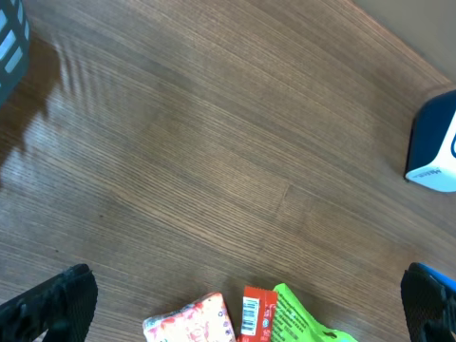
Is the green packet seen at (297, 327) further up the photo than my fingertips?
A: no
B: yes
A
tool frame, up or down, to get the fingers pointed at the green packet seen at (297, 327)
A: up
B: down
B
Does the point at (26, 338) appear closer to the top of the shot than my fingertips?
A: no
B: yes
A
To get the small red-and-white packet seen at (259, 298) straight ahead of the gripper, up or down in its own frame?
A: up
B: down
B
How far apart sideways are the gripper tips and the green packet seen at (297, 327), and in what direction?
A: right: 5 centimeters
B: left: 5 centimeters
A
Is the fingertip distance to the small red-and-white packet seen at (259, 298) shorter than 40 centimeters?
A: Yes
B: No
A
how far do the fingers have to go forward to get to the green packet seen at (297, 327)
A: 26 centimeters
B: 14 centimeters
B
